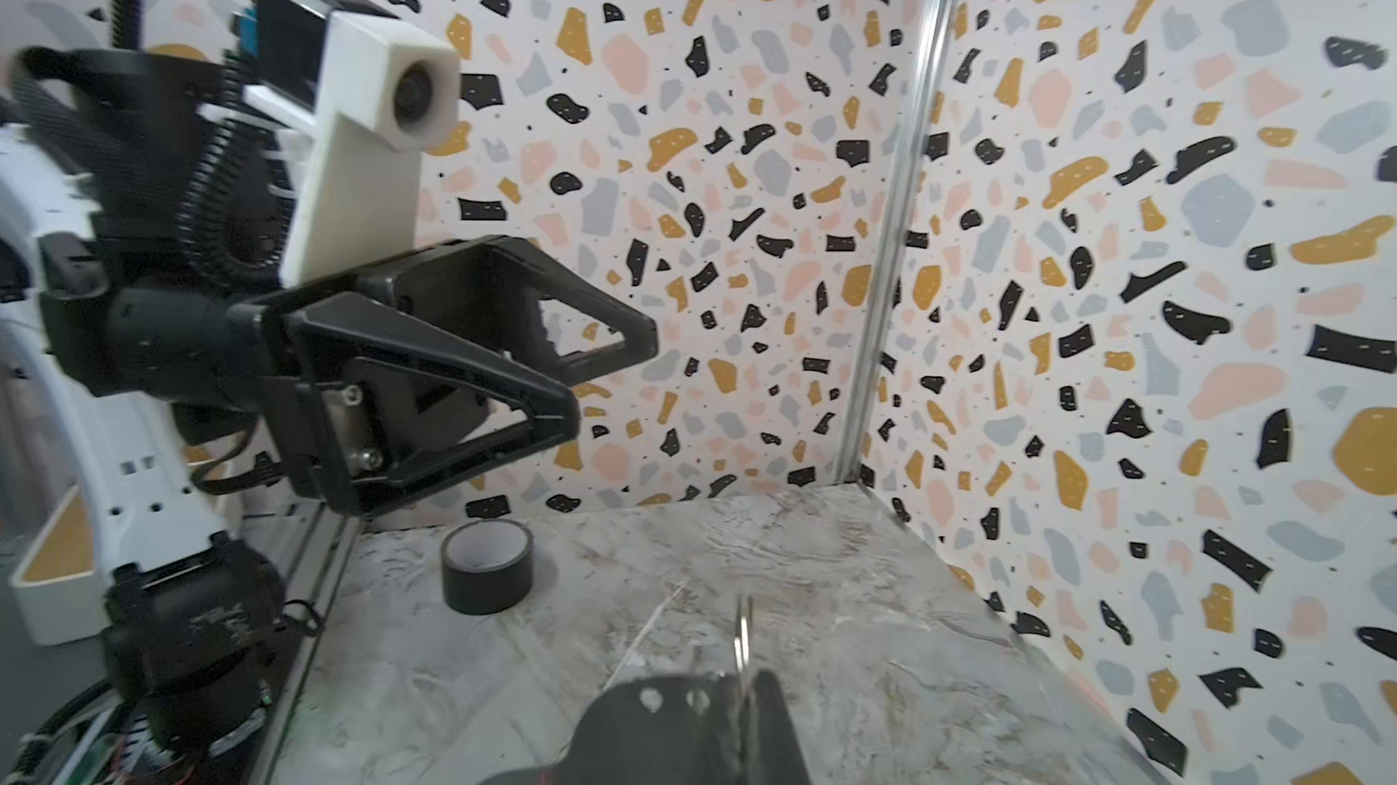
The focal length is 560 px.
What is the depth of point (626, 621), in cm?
59.5
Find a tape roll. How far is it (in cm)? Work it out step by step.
Location: (484, 547)
Edges: (484, 520), (490, 613)
Apparent size = sqrt((490 - 484)^2 + (613 - 520)^2) = 93 px
Actual size ≈ 9.7 cm
Depth = focal length * actual size / apparent size = 560 * 9.7 / 93 = 58.4 cm
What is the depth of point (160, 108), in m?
0.191
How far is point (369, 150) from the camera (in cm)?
18.2
